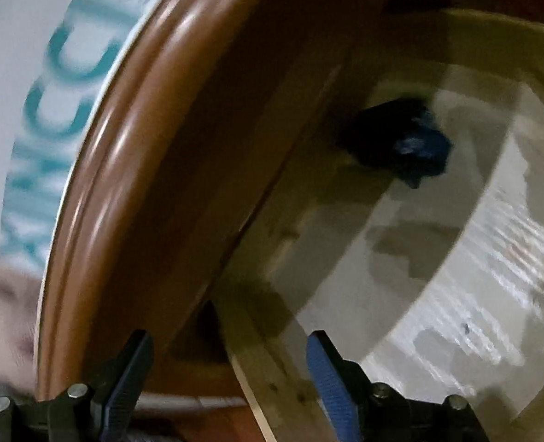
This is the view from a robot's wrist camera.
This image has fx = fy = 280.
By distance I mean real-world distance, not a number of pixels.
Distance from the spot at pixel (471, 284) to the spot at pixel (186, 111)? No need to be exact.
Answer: 8 in
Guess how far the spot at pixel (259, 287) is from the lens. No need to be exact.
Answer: 12 in
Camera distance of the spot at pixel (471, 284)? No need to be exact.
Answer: 6 in
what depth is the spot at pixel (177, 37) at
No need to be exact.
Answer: 3 in
